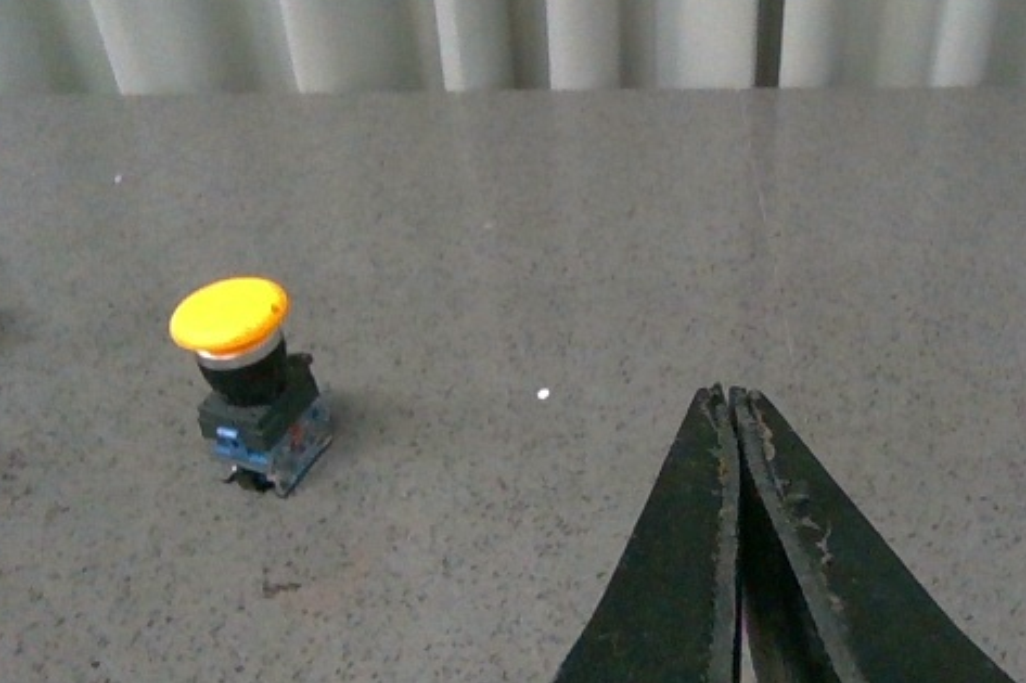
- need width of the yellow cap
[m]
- 0.04 m
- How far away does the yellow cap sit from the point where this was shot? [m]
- 0.30 m
